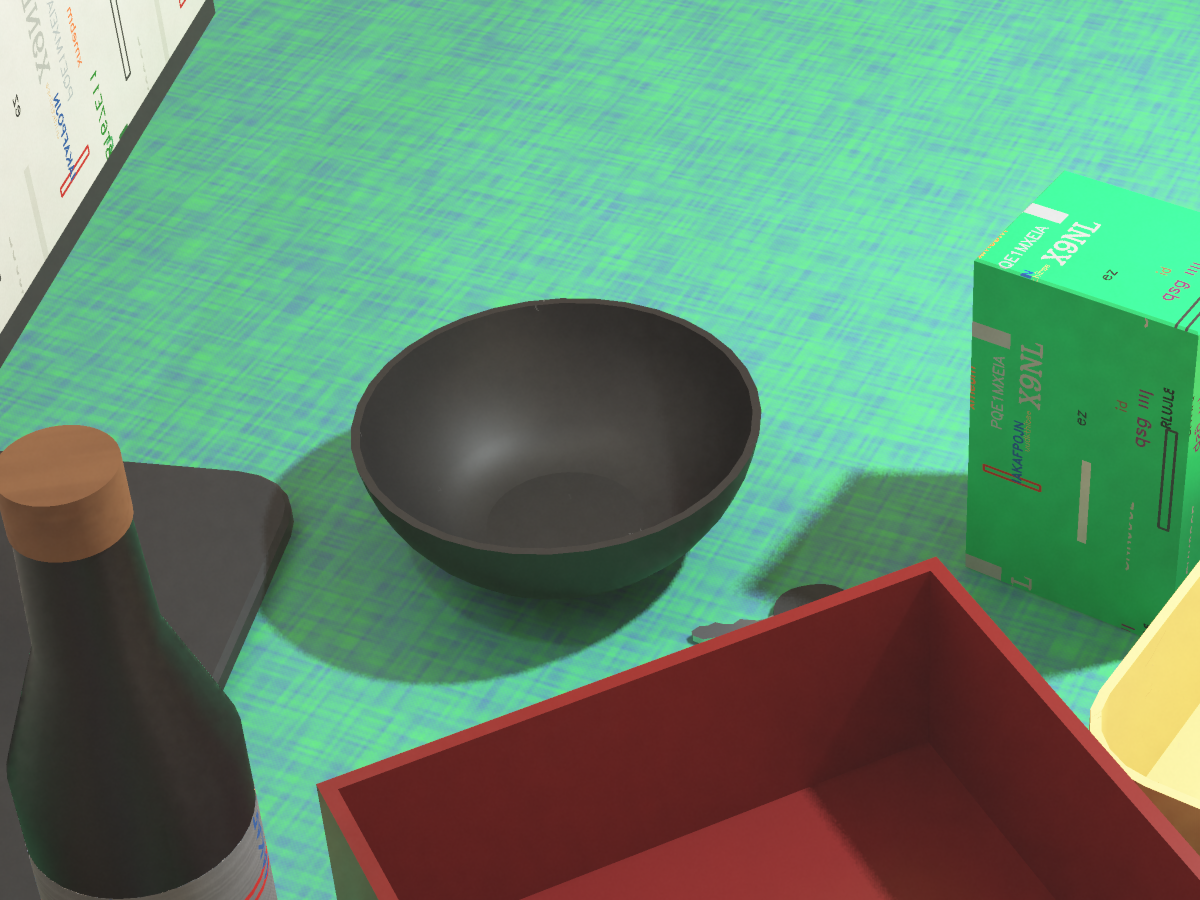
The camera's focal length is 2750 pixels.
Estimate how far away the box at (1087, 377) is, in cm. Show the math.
True span ≈ 14.4 cm
Edges: (1081, 611), (1093, 179)
Apparent span = √((1093 − 1081)² + (611 − 179)²) = 432 px
Depth = focal length × true span ÷ apparent span = 2750 × 14.4 ÷ 432 = 91.7 cm
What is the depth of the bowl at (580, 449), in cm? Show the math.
True span ≈ 13.6 cm
Edges: (351, 449), (754, 449)
Apparent span = 754 − 351 = 403 px
Depth = focal length × true span ÷ apparent span = 2750 × 13.6 ÷ 403 = 92.8 cm
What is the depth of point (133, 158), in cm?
117.1
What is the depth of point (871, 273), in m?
1.073
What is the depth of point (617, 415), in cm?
98.9
